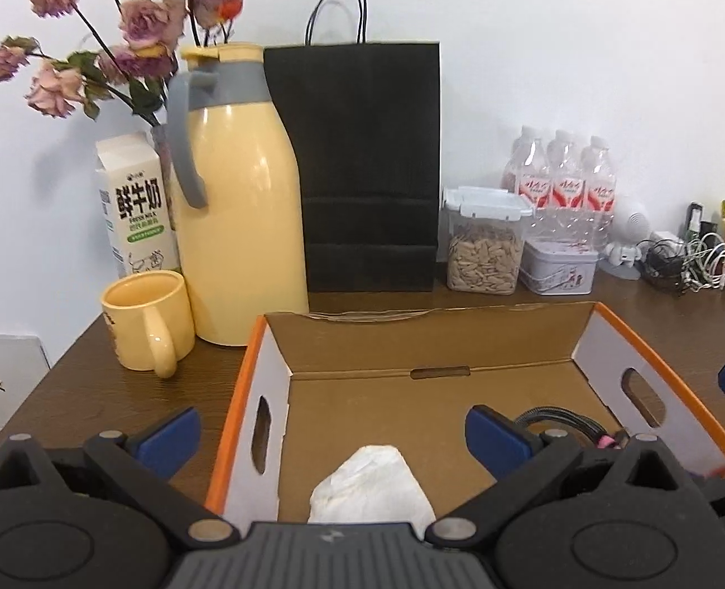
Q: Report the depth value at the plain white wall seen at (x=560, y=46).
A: 52.8 centimeters
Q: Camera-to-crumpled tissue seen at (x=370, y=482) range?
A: 26.1 centimeters
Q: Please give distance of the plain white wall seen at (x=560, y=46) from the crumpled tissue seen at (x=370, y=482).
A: 66.8 centimeters
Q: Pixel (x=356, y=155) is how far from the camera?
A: 50.4 centimeters
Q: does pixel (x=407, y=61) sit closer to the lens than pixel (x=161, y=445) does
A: no
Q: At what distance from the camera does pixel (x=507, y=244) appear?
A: 52.4 centimeters
